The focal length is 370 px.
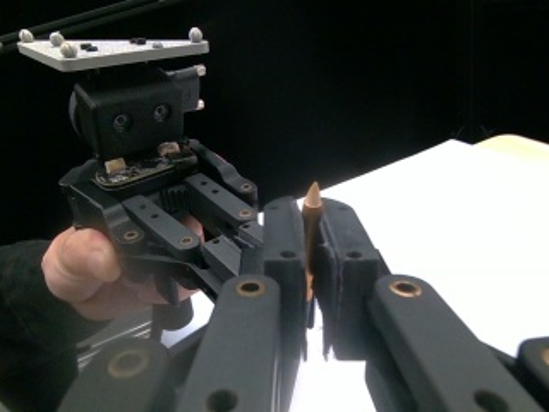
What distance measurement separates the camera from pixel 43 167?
1019mm

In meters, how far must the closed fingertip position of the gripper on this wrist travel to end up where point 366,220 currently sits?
0.37

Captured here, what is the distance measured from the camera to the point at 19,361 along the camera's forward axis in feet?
0.86

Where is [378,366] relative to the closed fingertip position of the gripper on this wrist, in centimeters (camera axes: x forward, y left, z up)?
(-3.9, -1.3, -2.4)

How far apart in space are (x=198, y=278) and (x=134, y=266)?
0.088 feet

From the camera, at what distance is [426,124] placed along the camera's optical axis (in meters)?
1.39

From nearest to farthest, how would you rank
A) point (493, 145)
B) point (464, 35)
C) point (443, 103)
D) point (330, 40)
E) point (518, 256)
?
point (518, 256) < point (493, 145) < point (330, 40) < point (464, 35) < point (443, 103)

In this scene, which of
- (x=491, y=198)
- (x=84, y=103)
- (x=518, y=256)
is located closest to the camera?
(x=84, y=103)

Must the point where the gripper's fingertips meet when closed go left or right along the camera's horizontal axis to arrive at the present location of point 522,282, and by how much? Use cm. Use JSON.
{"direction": "right", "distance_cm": 21.2}

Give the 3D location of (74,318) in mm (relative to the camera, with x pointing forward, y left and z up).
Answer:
(238, 129, -73)

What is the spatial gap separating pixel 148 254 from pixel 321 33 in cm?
113.7

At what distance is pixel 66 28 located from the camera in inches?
35.69

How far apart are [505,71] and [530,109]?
0.497 feet

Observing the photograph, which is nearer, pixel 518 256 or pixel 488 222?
pixel 518 256

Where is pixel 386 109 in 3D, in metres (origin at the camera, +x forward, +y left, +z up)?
(1.307, -0.394, 0.340)

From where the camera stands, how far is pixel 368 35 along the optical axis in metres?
1.18

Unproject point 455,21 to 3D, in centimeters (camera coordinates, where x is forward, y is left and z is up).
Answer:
(128.0, -62.4, 63.7)

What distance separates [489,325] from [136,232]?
0.29 meters

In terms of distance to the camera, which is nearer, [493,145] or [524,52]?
[493,145]

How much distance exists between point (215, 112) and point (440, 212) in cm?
80.9

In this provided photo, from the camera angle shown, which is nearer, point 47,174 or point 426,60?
point 47,174

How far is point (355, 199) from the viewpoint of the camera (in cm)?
51.7

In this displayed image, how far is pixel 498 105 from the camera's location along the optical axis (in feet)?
4.33

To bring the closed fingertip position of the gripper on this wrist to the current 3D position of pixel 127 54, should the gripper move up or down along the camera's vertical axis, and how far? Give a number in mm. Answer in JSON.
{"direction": "up", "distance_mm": 70}

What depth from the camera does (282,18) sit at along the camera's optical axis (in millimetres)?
1066

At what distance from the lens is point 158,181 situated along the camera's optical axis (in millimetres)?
176

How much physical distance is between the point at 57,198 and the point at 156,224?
108.5 cm
